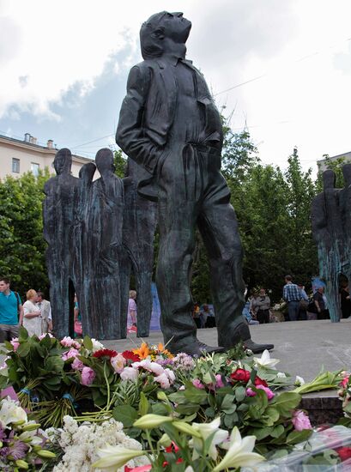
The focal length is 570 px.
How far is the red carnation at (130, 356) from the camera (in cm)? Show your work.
Endpoints: (122, 352), (139, 360)
True size ≈ 9.3 cm
Size in pixels = sqrt((139 - 122)^2 + (360 - 352)^2) = 19 px
Depth = focal length * true size / size in pixels = 570 * 9.3 / 19 = 279.0 cm
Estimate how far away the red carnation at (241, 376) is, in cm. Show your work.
Endpoints: (230, 375), (250, 375)
True size ≈ 7.8 cm
Size in pixels = 250 - 230 = 20 px
Depth = focal length * true size / size in pixels = 570 * 7.8 / 20 = 222.3 cm
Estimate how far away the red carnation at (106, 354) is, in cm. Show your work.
Endpoints: (93, 353), (117, 353)
True size ≈ 11.4 cm
Size in pixels = 117 - 93 = 24 px
Depth = focal length * true size / size in pixels = 570 * 11.4 / 24 = 270.8 cm
